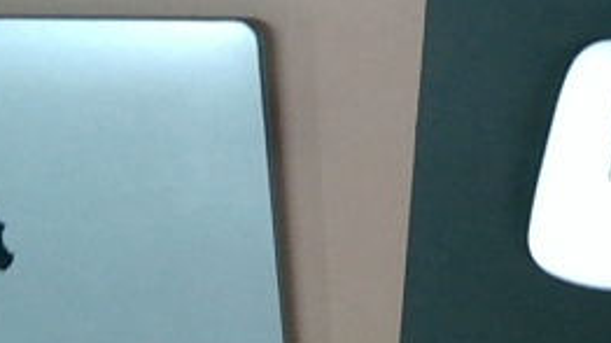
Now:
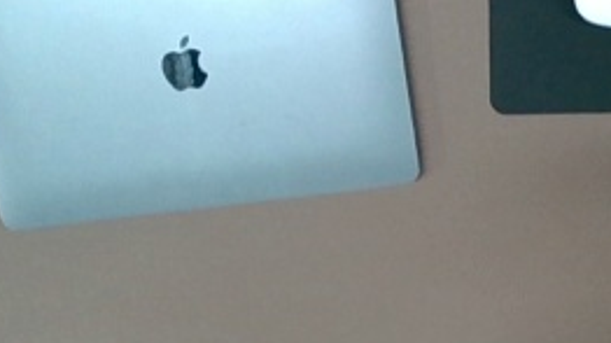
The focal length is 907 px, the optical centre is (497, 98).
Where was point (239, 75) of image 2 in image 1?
[55, 263]
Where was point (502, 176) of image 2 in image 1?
out of view
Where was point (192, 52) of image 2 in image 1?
out of view
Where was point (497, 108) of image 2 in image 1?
out of view
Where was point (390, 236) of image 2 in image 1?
out of view
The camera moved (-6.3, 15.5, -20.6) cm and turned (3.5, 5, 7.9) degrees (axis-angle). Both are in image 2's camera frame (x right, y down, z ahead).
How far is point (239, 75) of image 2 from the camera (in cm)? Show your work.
Match in image 1: (55, 263)
Lens distortion: small
Without the rotation = (55, 263) rotated by (-3.5, -5, -7.9) degrees = (-22, 399)
Parallax in y = 399 − 75 = 324 px
Pixels from centre = 399 − 98 = 301 px
Depth = (focal length × move down − pixels from centre × move ahead) ÷ parallax = (907 × 15.5 − 301 × (-20.6)) ÷ 324 = (14058.5 − (-6200.6)) ÷ 324 = 20259.1 ÷ 324 = 62.5 cm
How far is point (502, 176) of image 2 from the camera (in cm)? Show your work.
Match in image 1: out of view, so can't triangulate
Depth by eye ≈ 64.7 cm
